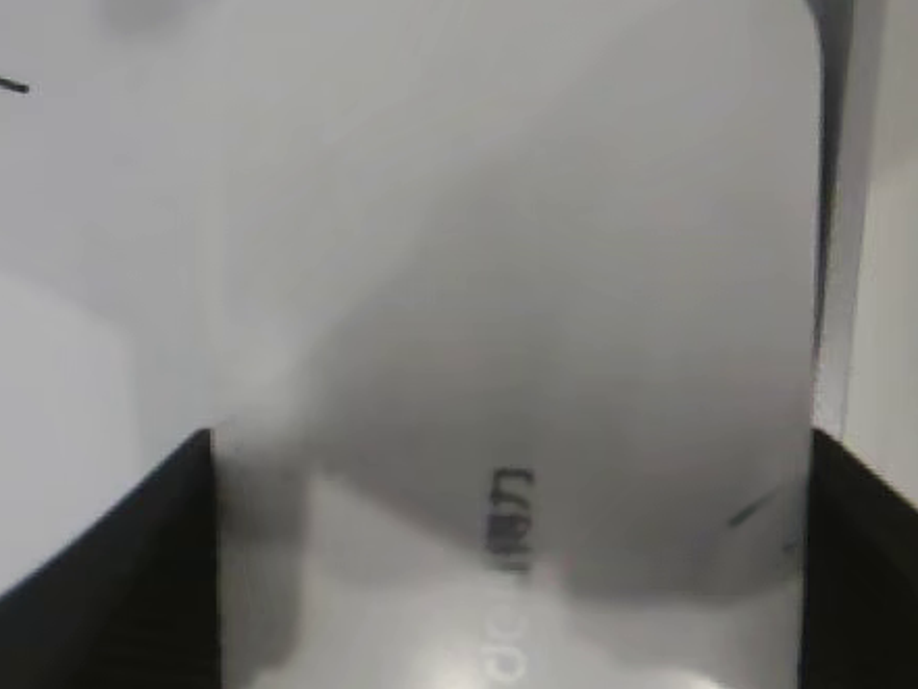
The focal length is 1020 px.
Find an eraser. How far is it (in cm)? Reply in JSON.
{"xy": [513, 230], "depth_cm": 10.2}
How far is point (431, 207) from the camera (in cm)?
10.2
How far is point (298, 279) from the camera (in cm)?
10.3
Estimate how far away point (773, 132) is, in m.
0.100
